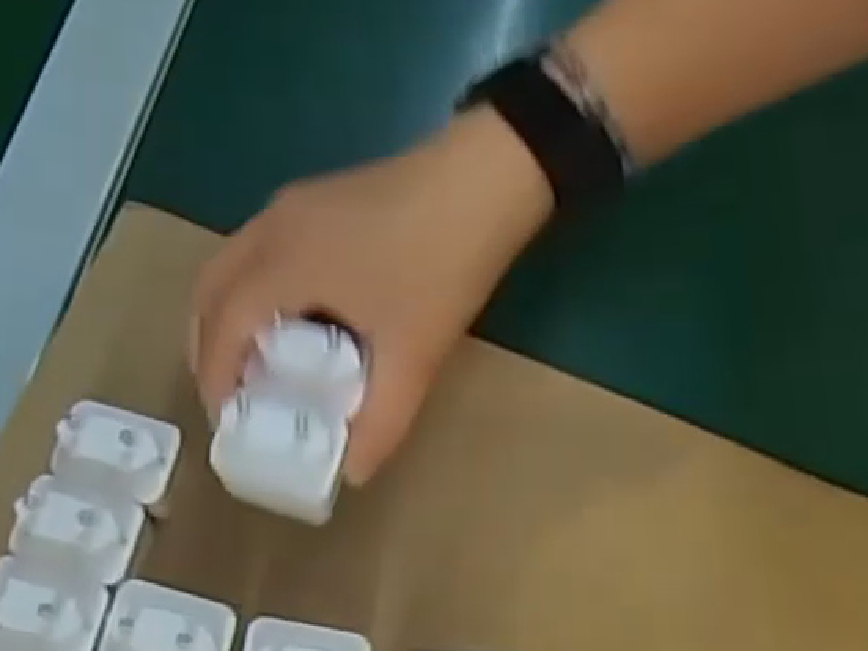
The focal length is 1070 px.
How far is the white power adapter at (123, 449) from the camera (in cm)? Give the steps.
Edge pixels: (55, 432), (172, 471)
True size ≈ 4.0 cm
Size in pixels = sqrt((172 - 55)^2 + (471 - 432)^2) = 123 px
Distance from the camera = focal length * true size / size in pixels = 1070 * 4.0 / 123 = 34.8 cm
